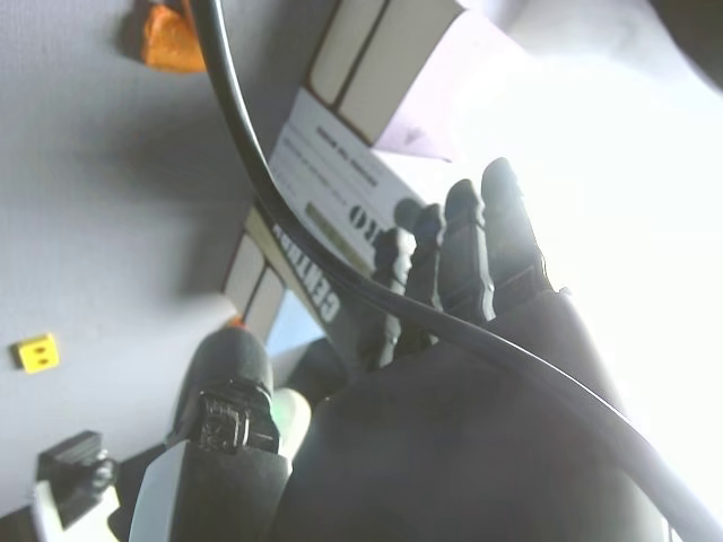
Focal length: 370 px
Input: Between the spot at pixel 298,271 and the spot at pixel 477,43, which is nearer the lens?
Output: The spot at pixel 477,43.
Input: Say how far the spot at pixel 477,43 is from the spot at pixel 354,245. Answer in inches. Round it.
Output: 7 inches.
Input: distance camera the spot at pixel 333,165
Answer in inches. Round it.
Output: 12 inches.
Input: How far is the spot at pixel 478,34 from the spot at pixel 298,271? Answer in inches. Round it.
Output: 9 inches.
Input: Where along the depth axis is the spot at pixel 365,145, counting from the camera? Answer in inches. Round it.
Output: 11 inches.
Input: What's the depth to the spot at pixel 478,34? Answer in inches. Round it.
Output: 11 inches.
Input: From this vantage point, how far off is the spot at pixel 373,166? Answer in inches. Round it.
Output: 11 inches.
